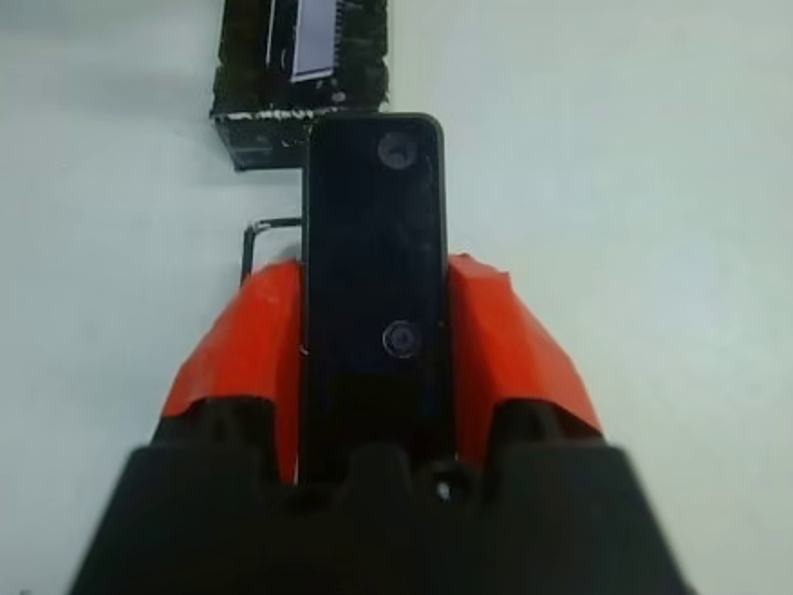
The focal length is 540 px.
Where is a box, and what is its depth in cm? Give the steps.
Pixel: (304, 22)
Opposite edges: (224, 16), (385, 16)
Span in the image = 385 - 224 = 161 px
Physical span ≈ 5.3 cm
Depth = focal length * physical span / span in the image = 540 * 5.3 / 161 = 17.8 cm
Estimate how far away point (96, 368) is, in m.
0.160
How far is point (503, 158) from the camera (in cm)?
17.2
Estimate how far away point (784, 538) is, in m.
0.129
